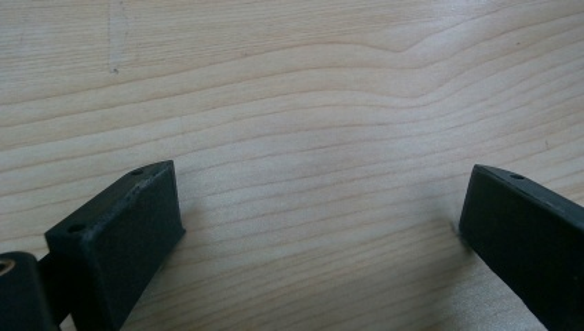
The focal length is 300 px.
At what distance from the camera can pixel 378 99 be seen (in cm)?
12.1

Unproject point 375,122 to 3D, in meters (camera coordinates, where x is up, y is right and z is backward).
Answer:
(0.017, 0.032, -0.116)

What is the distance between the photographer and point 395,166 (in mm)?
108

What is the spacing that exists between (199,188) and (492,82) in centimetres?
12.7

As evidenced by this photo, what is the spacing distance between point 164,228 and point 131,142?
49 millimetres

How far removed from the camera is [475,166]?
0.08 m

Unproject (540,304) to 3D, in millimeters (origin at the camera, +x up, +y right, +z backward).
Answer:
(-30, 54, -64)

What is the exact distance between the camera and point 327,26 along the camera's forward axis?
0.14 metres

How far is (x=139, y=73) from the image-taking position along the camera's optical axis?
0.12m

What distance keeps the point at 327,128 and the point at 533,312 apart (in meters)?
0.08

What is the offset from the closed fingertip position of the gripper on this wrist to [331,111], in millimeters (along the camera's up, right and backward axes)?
(29, 6, -5)

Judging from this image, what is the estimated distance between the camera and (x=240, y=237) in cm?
9.7

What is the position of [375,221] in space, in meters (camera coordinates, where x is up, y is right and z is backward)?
(-0.019, 0.028, -0.100)

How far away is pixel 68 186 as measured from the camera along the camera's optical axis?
0.10 metres

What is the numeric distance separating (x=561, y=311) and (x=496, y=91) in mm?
92

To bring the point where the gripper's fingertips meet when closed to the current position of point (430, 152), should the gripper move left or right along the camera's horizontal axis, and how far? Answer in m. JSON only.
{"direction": "right", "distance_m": 0.042}

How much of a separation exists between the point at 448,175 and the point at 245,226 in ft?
0.24

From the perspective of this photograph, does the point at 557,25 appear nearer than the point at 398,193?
No

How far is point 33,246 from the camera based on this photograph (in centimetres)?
9.6

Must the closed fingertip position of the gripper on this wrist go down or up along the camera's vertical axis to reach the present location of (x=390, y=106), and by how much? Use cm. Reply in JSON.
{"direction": "up", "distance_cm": 3.1}

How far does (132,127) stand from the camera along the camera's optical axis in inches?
4.49

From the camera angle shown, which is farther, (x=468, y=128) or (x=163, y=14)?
(x=163, y=14)

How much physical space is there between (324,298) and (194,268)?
0.04 m

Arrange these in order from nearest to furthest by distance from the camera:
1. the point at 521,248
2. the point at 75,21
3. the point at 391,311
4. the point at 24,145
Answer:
the point at 521,248 → the point at 391,311 → the point at 24,145 → the point at 75,21

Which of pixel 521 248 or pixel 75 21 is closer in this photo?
pixel 521 248

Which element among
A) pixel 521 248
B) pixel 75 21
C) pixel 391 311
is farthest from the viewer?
pixel 75 21

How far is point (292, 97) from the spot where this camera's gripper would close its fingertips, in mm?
37
